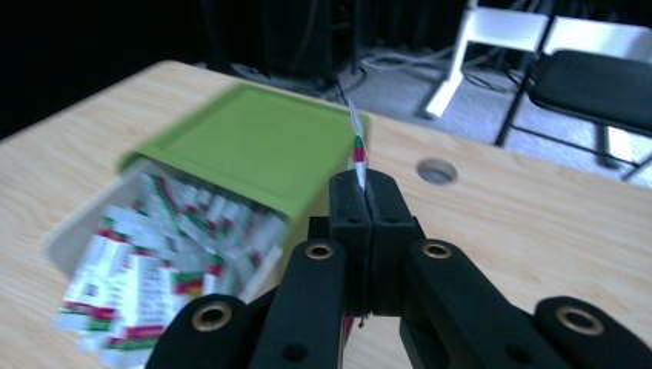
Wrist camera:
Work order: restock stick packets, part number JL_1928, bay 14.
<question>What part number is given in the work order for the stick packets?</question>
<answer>The part number given is JL_1928.</answer>
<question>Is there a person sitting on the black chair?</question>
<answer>No, it's empty.</answer>
<question>what is distance between the box at column 69, row 223 and pixel column 638, row 157</question>
<answer>Somewhere around 179.8 centimeters.</answer>
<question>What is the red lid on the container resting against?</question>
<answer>The lid isn't red; it is green, and it partly covers the light-coloured container of packets.</answer>
<question>Does the gap between the lens and pixel column 400, row 148 exceed 20 centimeters? Return a boolean.</question>
<answer>true</answer>
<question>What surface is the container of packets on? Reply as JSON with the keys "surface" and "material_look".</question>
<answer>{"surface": "table", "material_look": "light wood"}</answer>
<question>What depth would a depth sensor at the camera report for the box at column 69, row 223?</question>
<answer>21.4 centimeters or so.</answer>
<question>Work out which of pixel column 31, row 200 and pixel column 296, row 22 is closer to the camera.</question>
<answer>Going with pixel column 31, row 200.</answer>
